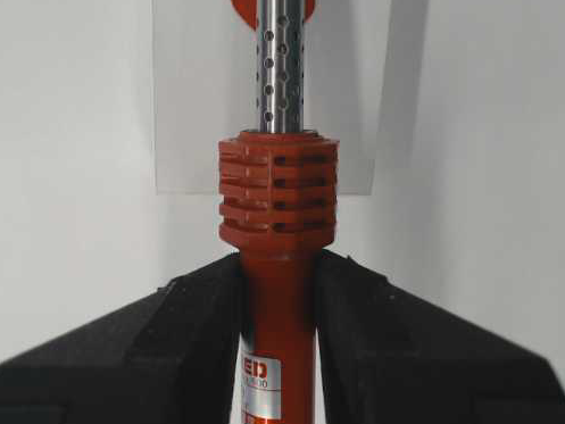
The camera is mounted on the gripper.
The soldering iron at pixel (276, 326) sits 0.15 meters from the camera.
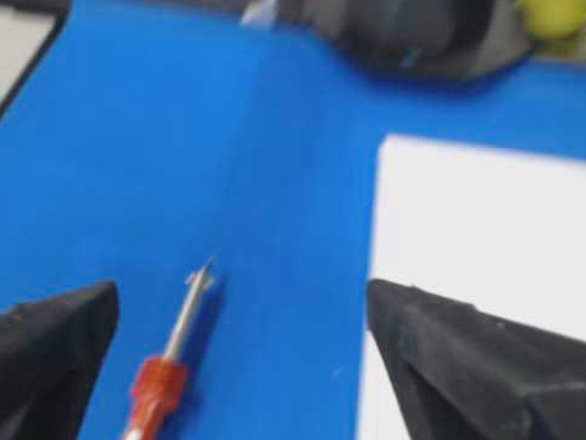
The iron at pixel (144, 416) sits 0.39 meters from the camera.
